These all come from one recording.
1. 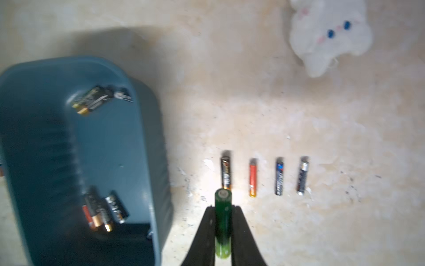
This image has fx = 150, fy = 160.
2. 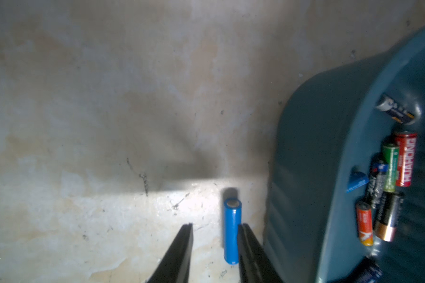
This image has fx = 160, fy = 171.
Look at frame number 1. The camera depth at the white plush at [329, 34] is 15 centimeters.
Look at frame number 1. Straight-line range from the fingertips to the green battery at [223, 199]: 2 centimeters.
